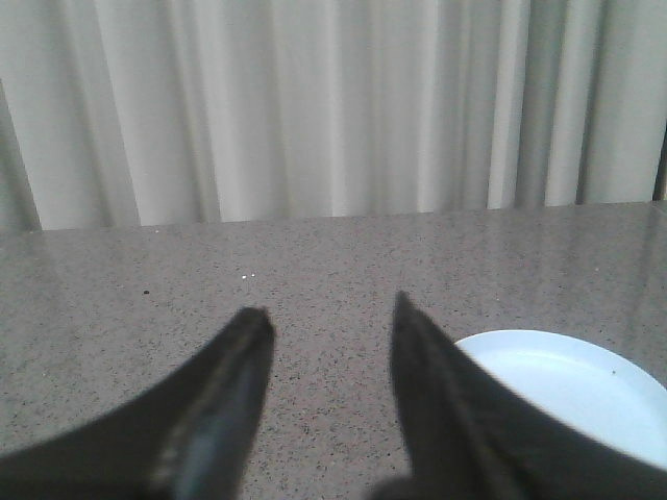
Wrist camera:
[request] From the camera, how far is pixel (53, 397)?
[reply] 0.447 m
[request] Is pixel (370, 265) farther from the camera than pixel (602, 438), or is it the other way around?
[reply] pixel (370, 265)
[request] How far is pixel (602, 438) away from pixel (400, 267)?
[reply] 0.298 m
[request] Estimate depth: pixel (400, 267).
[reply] 0.625 m
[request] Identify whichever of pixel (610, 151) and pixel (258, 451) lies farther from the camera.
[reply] pixel (610, 151)
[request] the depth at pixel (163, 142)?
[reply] 0.762 m
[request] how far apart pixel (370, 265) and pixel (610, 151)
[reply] 0.421 m
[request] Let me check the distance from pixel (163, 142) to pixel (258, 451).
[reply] 0.522 m
